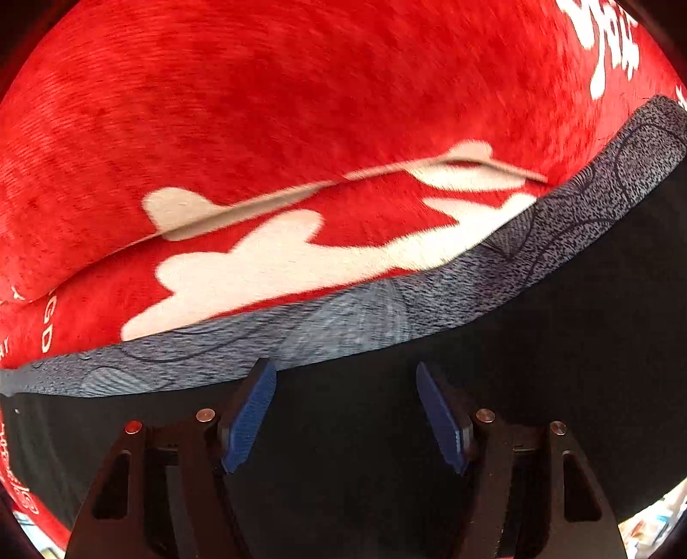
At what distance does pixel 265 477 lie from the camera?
106 mm

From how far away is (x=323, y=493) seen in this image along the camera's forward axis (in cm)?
10.0

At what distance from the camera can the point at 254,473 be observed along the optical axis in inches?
4.21
